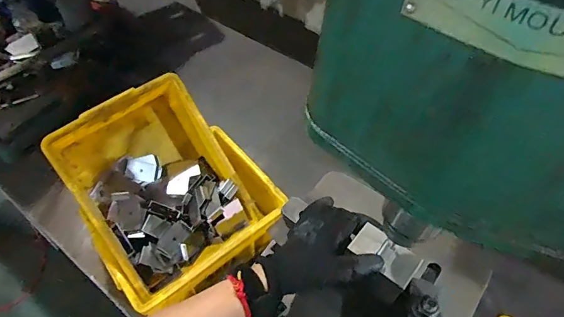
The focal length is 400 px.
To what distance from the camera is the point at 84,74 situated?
1.065 meters

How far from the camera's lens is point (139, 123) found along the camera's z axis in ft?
2.583

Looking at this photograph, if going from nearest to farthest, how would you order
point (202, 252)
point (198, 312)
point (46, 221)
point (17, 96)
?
point (198, 312)
point (202, 252)
point (46, 221)
point (17, 96)

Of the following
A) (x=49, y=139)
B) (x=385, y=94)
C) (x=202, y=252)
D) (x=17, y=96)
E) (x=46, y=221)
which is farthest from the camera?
(x=17, y=96)

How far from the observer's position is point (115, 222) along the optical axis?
718 mm

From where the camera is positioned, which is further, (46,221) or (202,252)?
(46,221)

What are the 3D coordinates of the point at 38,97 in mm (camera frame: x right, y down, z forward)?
(-616, -154, 961)

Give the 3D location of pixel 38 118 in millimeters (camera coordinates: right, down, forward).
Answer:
(-621, -101, 968)

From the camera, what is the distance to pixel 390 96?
7.25 inches

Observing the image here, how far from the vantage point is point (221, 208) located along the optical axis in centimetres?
72.6

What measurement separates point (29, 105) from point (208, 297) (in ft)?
2.770

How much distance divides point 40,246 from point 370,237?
1.502m

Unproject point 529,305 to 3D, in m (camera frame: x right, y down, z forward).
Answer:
(0.444, 0.267, 0.763)

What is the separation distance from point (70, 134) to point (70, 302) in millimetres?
1188

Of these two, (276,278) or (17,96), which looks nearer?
(276,278)

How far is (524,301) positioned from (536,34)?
797 millimetres

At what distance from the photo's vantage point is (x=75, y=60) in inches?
41.67

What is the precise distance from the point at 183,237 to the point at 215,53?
0.709m

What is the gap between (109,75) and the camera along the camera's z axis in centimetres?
113.2

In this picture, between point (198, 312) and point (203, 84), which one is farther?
point (203, 84)

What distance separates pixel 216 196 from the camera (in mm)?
745

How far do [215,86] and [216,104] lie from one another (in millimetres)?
75

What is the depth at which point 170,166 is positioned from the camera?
0.802 meters
